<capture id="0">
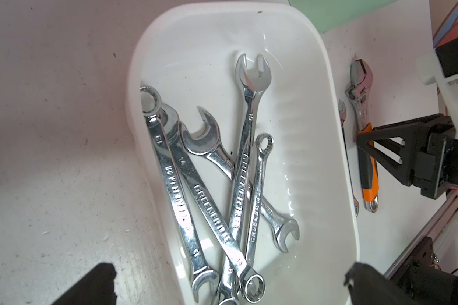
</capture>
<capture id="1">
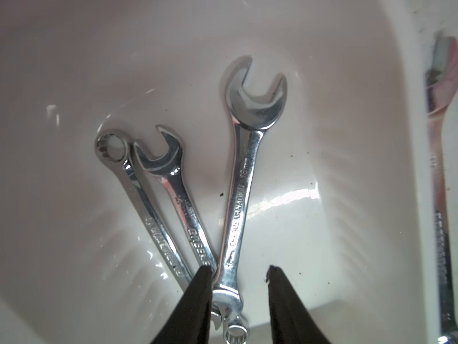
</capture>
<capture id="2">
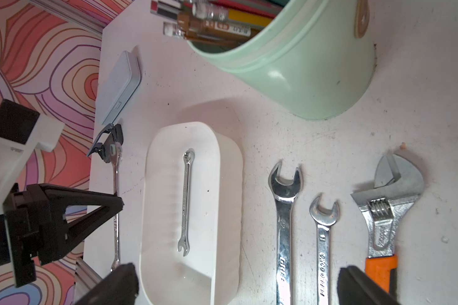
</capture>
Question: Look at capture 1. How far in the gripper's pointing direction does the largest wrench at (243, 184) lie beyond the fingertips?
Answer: 49 millimetres

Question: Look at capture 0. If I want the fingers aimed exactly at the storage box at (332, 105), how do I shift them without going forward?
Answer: right: 87 millimetres and up: 16 millimetres

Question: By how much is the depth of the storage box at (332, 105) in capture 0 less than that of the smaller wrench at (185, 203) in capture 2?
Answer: 152 millimetres

